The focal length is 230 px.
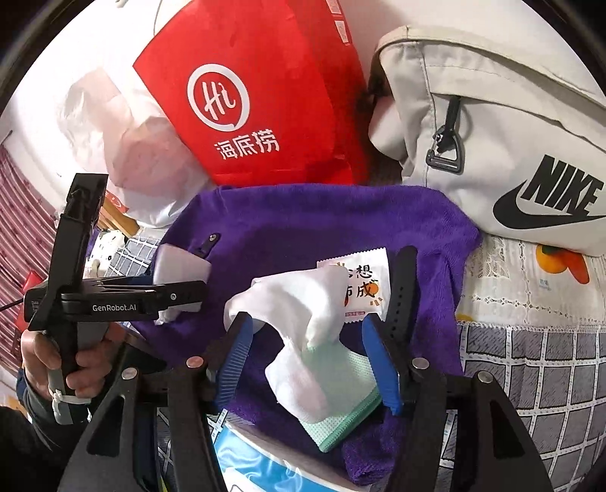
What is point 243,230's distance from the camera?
0.919ft

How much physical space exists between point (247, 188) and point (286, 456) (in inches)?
10.65

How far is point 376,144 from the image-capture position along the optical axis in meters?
0.198

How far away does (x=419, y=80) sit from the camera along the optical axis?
4.98 inches

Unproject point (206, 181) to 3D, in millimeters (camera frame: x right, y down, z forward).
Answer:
(-166, -125, 341)

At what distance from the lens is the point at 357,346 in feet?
0.524

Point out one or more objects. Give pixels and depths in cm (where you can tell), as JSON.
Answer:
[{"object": "black watch strap", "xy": [402, 288], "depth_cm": 16.8}, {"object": "folded mint cloth", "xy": [341, 397], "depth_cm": 11.4}, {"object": "crumpled white tissue", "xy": [303, 326], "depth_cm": 14.3}, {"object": "red paper bag", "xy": [258, 98], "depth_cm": 17.5}, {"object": "printed sachet", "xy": [364, 284], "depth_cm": 18.4}, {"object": "grey Nike bag", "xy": [492, 133]}]

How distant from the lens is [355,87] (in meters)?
0.188

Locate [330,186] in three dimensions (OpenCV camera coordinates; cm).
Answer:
(2.2, -7.1, 22.2)

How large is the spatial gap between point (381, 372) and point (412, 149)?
0.601 ft

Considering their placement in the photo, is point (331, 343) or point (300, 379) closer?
point (300, 379)

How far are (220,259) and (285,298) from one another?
0.481 ft

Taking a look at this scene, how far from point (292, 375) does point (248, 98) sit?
229 mm

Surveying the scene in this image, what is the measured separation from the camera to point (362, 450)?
0.090m

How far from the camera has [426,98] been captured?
136mm

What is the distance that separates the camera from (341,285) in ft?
0.535

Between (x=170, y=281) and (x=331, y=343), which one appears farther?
(x=170, y=281)

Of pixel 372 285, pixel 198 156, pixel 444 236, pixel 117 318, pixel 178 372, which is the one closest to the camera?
pixel 178 372
